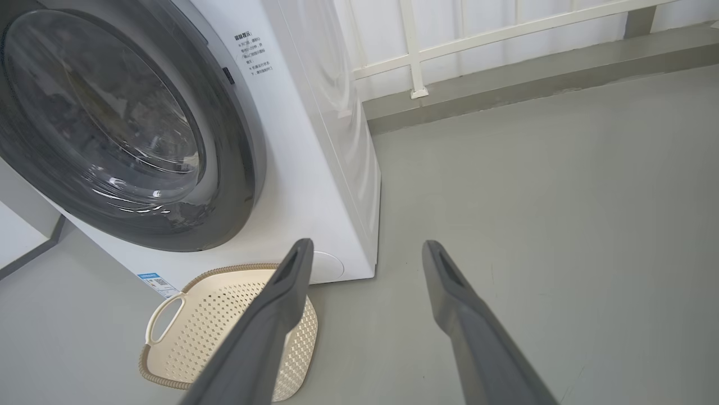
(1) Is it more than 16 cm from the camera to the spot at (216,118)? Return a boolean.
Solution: true
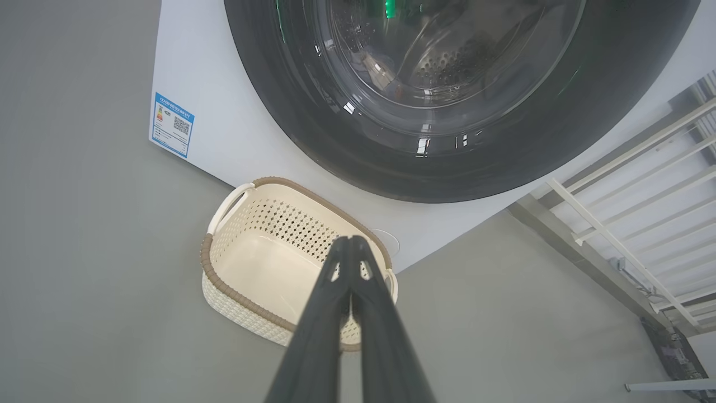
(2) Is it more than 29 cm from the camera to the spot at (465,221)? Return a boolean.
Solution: true
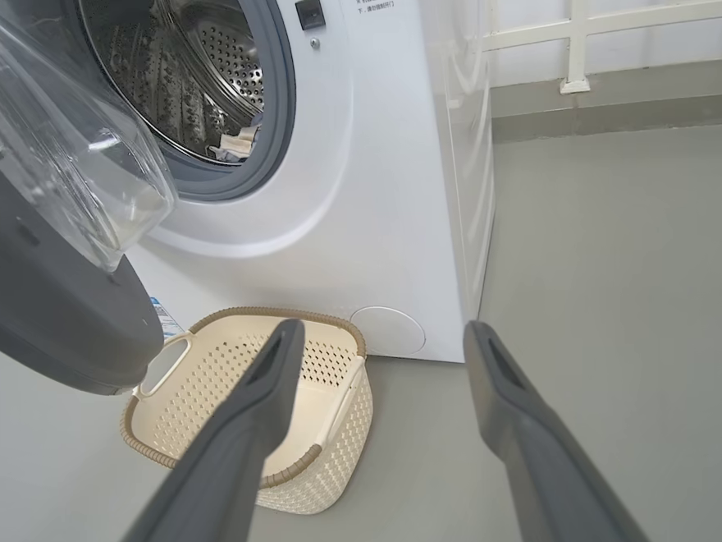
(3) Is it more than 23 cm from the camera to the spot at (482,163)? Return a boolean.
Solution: true
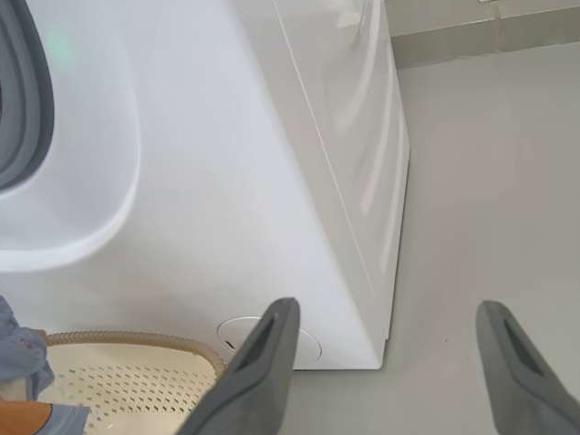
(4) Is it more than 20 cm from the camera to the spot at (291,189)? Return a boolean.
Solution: true
